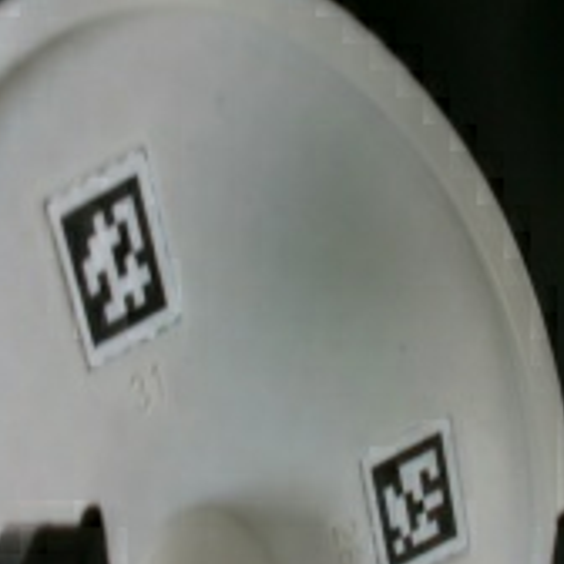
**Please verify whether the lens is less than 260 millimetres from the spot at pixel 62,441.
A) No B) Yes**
B)

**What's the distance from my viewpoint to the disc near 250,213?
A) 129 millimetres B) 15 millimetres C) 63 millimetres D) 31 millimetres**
A)

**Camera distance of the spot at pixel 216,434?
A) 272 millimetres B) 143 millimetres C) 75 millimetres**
B)

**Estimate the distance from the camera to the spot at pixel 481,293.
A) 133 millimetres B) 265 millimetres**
A)

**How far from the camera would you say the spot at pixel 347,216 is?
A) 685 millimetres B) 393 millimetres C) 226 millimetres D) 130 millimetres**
D)

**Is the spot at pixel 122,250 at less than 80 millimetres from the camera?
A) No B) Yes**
A)

